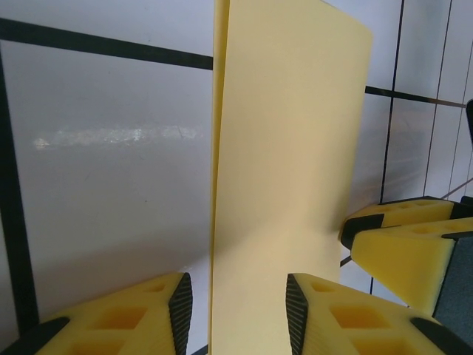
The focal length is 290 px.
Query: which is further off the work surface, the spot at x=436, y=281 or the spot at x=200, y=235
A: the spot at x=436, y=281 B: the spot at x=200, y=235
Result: A
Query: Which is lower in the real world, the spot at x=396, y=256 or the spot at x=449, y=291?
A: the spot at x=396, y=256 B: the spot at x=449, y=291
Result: A
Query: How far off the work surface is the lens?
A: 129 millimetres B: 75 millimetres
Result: B
